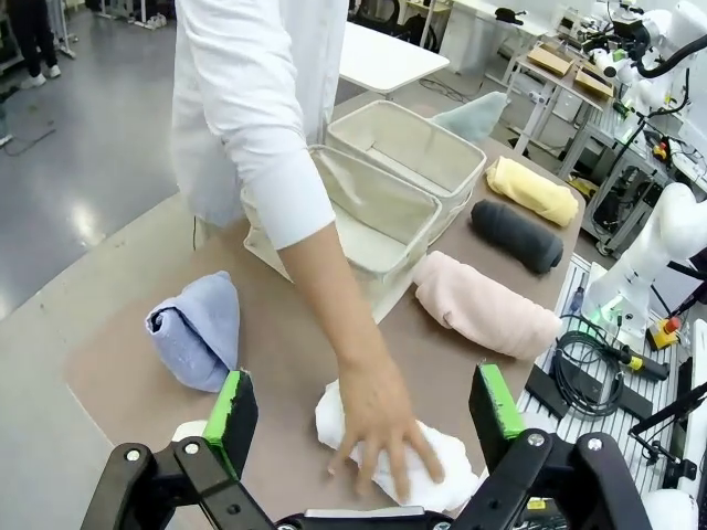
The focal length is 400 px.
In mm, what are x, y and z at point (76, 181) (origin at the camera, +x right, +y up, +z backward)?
(-1620, 521, -1926)

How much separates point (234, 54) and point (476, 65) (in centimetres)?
436.6

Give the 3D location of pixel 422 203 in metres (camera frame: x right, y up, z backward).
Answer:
(0.122, 0.115, -0.681)

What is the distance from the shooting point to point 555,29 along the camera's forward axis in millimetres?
3092

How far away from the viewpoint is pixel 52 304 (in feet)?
4.693

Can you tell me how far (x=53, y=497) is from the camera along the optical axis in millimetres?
958

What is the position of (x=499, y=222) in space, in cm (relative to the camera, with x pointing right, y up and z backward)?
(30.0, 9.7, -77.3)

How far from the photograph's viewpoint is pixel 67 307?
4.722 feet

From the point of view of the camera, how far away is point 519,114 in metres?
3.669

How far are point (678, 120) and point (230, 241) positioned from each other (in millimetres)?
2705

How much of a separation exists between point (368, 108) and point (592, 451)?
859mm

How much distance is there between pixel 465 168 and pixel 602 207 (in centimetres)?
217.3

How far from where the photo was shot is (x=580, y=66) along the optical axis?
205.8 cm

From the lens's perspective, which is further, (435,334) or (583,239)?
(583,239)

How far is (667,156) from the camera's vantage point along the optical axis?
165.4 centimetres

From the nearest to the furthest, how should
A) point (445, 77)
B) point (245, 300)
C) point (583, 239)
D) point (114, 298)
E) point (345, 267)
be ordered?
point (345, 267) < point (245, 300) < point (114, 298) < point (583, 239) < point (445, 77)

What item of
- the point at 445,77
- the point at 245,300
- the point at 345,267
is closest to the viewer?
the point at 345,267

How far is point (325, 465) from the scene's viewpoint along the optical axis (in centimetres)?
49.4

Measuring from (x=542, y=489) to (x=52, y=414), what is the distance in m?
1.666

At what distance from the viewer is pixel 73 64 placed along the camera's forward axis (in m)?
2.862

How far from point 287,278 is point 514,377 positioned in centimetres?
41.9

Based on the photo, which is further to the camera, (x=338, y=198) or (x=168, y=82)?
(x=168, y=82)

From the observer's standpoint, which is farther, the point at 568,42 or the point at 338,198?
the point at 568,42
